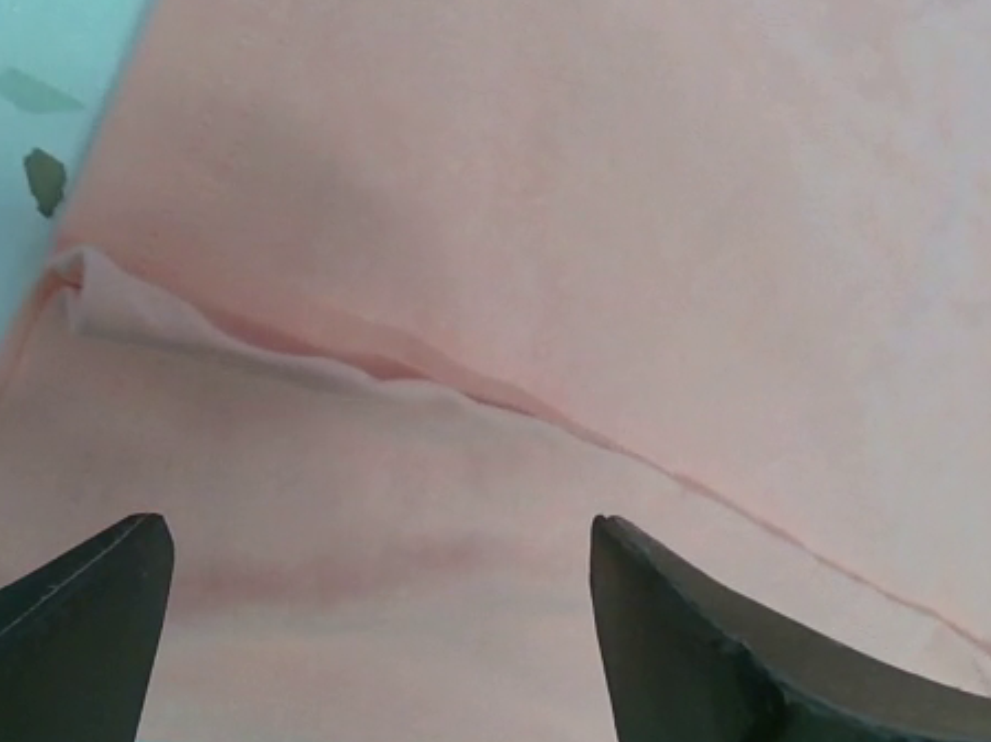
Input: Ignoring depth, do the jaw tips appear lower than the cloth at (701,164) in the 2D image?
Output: Yes.
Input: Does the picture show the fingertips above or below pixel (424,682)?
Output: Above.
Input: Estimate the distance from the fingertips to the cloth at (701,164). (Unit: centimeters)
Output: 13.7 cm.
